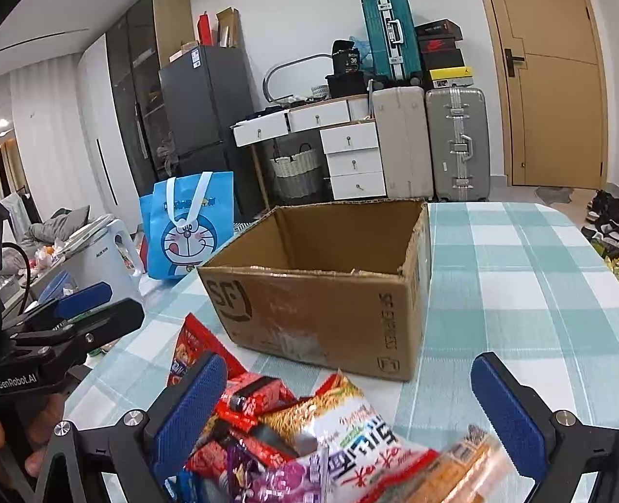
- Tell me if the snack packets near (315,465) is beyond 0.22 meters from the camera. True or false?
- False.
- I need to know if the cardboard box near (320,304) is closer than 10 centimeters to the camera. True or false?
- False.
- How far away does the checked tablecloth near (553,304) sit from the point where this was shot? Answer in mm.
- 252 millimeters.
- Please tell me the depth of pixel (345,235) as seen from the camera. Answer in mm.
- 376 millimeters.
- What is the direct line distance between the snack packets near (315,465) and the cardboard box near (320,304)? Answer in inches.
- 4.8 inches.
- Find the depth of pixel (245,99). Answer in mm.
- 2216 millimeters.
